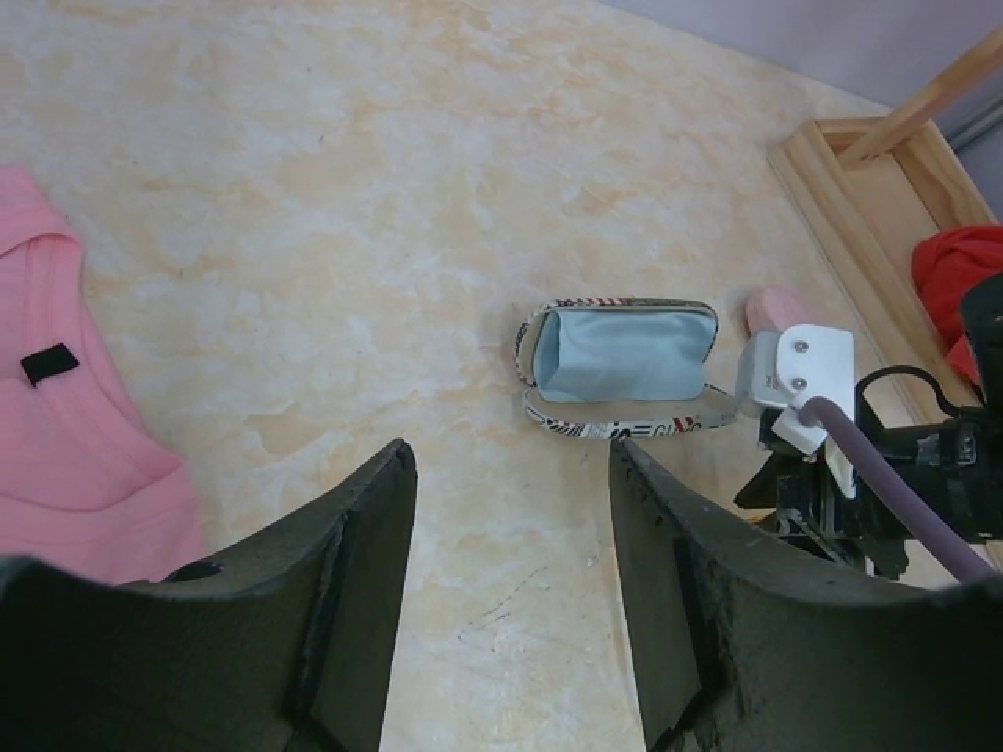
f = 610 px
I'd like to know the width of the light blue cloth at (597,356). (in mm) 62 mm wide.
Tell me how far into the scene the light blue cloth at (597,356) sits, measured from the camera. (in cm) Depth: 40.0 cm.
